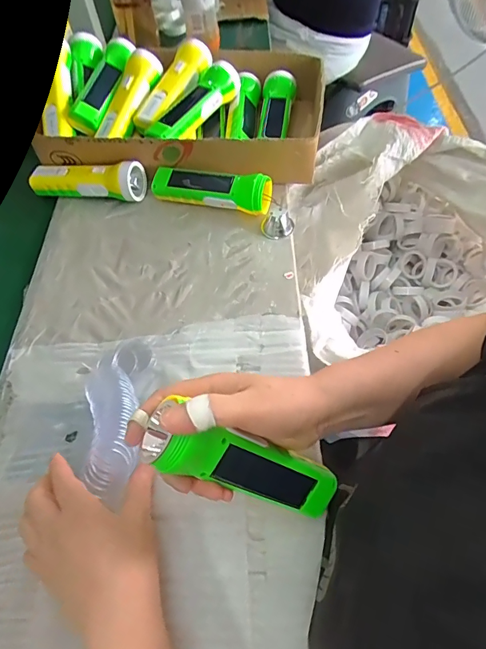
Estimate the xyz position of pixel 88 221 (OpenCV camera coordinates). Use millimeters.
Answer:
(-197, -131, 528)

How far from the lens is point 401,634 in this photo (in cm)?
19.4

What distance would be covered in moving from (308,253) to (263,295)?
15.7cm

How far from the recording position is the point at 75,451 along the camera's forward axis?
0.392 metres

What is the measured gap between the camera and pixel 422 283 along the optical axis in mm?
762

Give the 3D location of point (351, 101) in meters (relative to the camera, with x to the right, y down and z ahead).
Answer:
(0.239, -0.489, 0.912)

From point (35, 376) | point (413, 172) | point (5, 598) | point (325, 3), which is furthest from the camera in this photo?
point (325, 3)

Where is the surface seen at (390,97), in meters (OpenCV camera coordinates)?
(0.330, -0.510, 0.931)

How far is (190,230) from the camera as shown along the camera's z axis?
526 mm

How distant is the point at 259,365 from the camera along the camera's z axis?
1.435ft

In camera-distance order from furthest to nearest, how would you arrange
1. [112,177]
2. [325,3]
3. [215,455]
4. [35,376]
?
1. [325,3]
2. [112,177]
3. [35,376]
4. [215,455]

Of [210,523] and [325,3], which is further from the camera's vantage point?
[325,3]

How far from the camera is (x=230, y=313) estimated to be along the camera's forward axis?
0.472 m

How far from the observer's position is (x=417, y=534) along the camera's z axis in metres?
0.214

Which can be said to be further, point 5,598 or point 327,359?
point 327,359

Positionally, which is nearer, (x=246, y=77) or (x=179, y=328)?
(x=179, y=328)

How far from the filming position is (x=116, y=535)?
0.303 m

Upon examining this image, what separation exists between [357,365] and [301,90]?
1.338ft

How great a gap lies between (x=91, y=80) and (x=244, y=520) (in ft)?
1.733

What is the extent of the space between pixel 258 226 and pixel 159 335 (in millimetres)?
187

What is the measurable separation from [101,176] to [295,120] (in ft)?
0.917

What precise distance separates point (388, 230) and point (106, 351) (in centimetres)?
56.8

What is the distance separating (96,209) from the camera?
0.537 m
